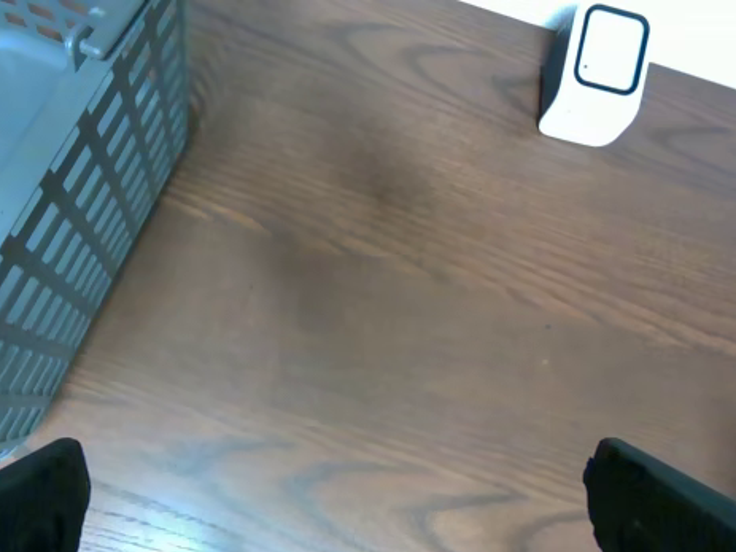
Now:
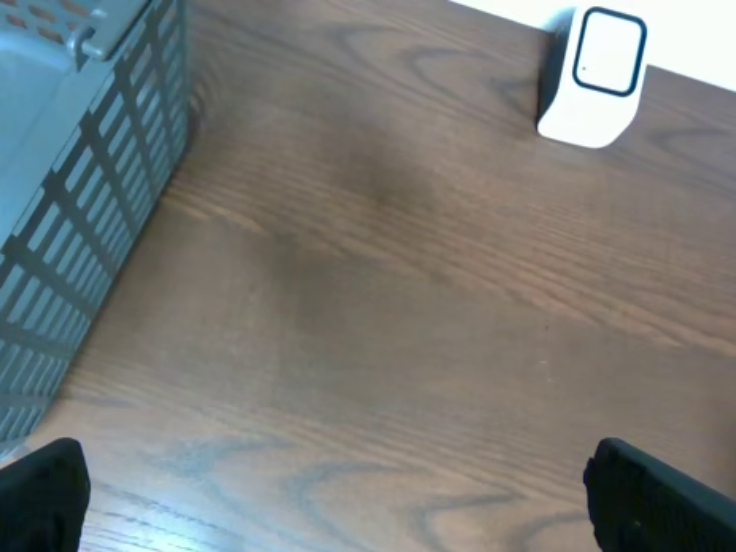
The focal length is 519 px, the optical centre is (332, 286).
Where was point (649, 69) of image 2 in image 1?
[651, 67]
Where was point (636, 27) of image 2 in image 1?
[638, 25]
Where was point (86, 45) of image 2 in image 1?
[84, 44]
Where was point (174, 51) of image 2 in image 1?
[173, 50]
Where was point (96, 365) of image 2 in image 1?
[95, 364]
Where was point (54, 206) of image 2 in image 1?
[53, 205]
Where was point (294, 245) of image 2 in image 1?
[295, 244]
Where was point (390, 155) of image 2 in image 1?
[391, 153]
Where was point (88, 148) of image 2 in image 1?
[86, 148]
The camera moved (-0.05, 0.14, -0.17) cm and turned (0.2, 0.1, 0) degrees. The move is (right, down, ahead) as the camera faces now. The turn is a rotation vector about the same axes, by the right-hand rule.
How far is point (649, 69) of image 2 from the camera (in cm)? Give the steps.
Match in image 1: (651, 67)
Lens distortion: small
Without the rotation = (651, 67) rotated by (-0.2, -0.1, 0) degrees = (649, 69)
Disparity in x = 649 - 649 = 0 px, too small to triangulate
Depth ≈ 63.5 cm
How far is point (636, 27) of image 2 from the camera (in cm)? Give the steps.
Match in image 1: (638, 25)
Lens distortion: small
Without the rotation = (638, 25) rotated by (-0.2, -0.1, 0) degrees = (636, 28)
Disparity in y = 28 - 27 = 1 px, too small to triangulate
Depth ≈ 53.2 cm
